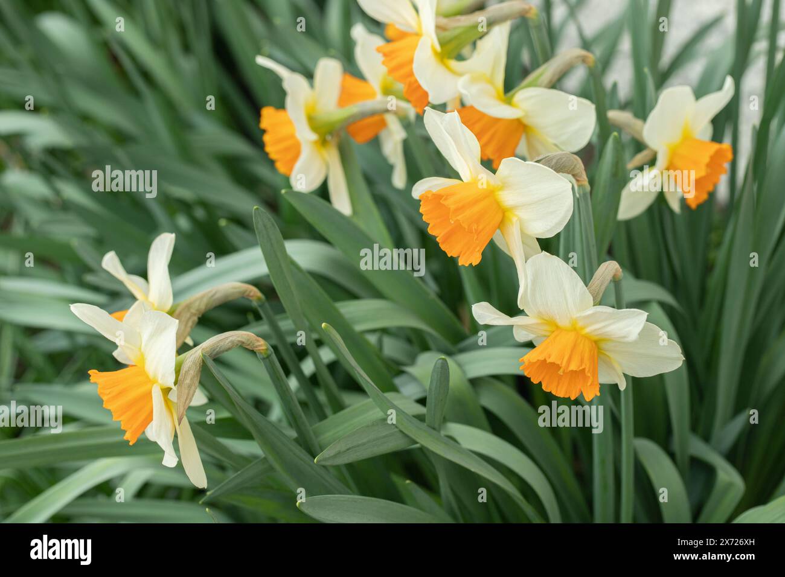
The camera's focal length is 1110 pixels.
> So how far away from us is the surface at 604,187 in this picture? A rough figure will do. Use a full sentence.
The surface at 604,187 has a depth from the camera of 48 centimetres.
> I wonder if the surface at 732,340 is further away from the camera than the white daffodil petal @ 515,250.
Yes
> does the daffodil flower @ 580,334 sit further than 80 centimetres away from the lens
No
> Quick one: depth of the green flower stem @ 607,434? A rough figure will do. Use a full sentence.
From where the picture was taken, the green flower stem @ 607,434 is about 49 centimetres away.
